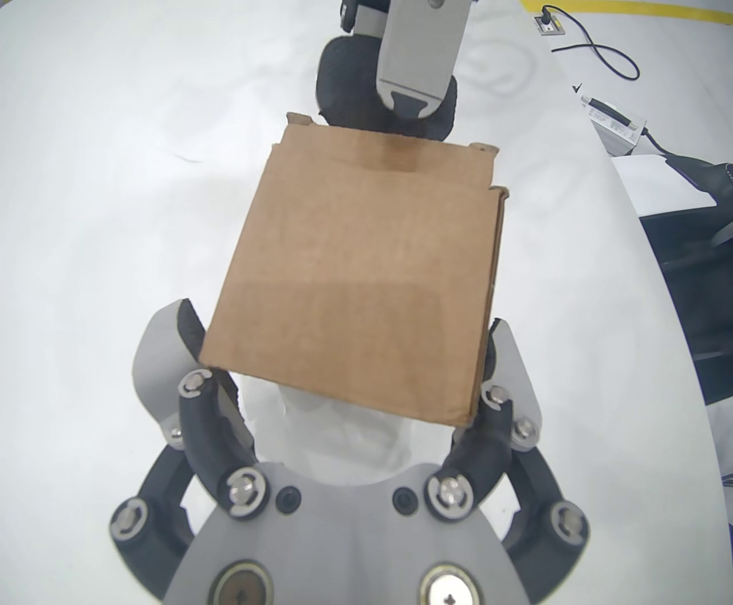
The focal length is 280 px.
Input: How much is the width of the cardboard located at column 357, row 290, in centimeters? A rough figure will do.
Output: 8 cm.
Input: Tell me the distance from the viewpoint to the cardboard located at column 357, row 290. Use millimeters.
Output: 82 mm.
